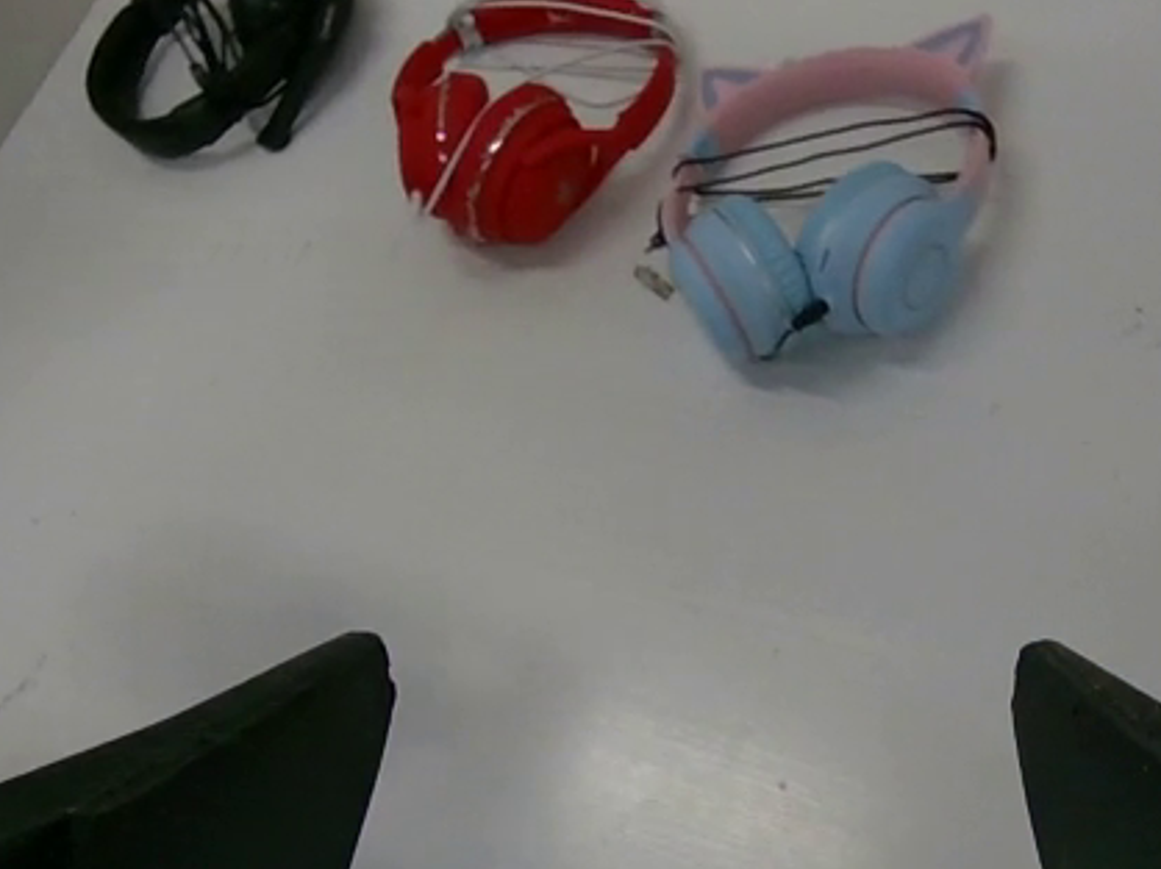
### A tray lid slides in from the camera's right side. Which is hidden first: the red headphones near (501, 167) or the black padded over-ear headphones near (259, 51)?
The red headphones.

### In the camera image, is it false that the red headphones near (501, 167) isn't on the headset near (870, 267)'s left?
Yes.

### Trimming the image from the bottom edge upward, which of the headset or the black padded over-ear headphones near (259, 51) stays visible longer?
The black padded over-ear headphones.

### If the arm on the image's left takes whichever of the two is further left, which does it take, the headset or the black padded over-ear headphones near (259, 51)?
The black padded over-ear headphones.

